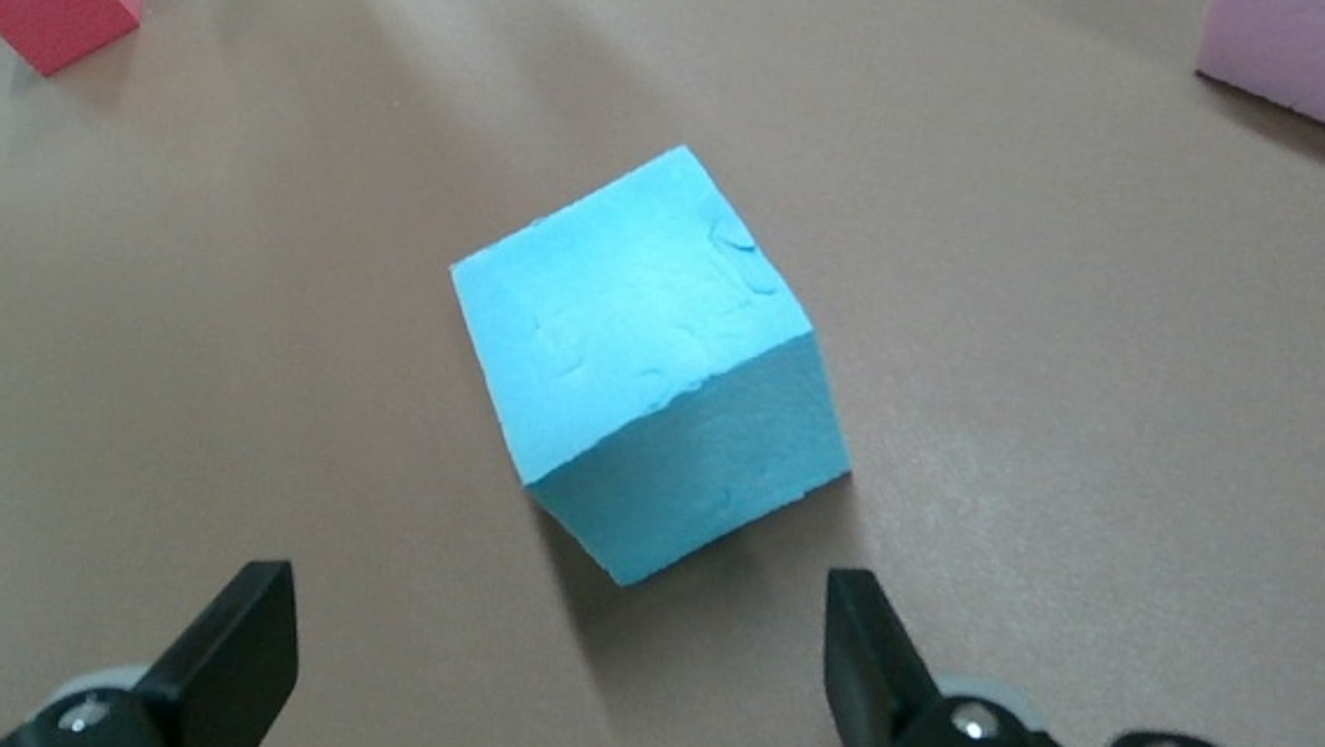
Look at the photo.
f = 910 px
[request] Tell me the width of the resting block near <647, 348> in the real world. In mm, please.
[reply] about 60 millimeters
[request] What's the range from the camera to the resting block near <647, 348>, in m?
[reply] about 0.173 meters
